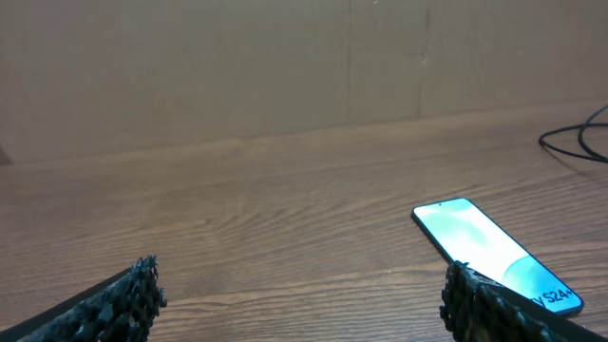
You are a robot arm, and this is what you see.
the phone L-R distance from jaws (centimeters) = right by 17.1
the phone offset from fingertips along pointing direction (centimeters) = 18.8
